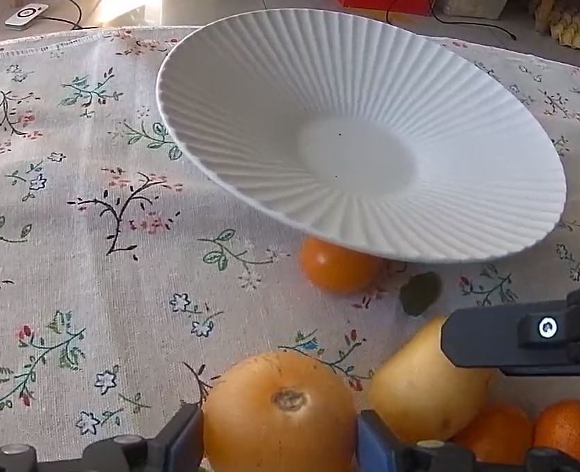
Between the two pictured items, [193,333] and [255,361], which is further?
[193,333]

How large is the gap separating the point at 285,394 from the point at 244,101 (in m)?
0.17

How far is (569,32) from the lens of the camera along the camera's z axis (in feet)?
4.14

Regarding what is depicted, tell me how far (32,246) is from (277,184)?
0.377 feet

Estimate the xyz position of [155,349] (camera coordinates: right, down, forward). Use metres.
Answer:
(-0.053, 0.044, 0.196)

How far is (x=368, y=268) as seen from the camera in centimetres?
21.8

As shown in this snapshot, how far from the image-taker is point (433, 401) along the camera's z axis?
15.6 cm

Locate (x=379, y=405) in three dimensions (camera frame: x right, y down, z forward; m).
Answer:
(0.031, 0.058, 0.169)

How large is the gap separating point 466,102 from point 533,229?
0.12 metres

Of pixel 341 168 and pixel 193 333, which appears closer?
pixel 193 333

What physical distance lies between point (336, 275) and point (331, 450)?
0.09m

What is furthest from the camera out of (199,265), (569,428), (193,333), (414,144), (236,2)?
(236,2)

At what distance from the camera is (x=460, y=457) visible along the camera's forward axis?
0.09 m

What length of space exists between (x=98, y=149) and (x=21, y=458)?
20.2 centimetres

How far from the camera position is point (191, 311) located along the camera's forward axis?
0.21 metres

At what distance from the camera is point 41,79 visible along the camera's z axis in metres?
0.29

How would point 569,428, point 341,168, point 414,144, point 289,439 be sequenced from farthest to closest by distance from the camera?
point 414,144 → point 341,168 → point 569,428 → point 289,439

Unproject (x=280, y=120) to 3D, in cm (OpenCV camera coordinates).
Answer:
(-0.5, -6.3, 27.5)

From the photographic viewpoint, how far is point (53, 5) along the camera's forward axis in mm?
961

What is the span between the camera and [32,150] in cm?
24.6

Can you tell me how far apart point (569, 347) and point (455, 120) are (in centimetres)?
21.6

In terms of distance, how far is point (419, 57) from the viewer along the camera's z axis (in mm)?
315

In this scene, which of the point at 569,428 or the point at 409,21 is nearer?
the point at 569,428
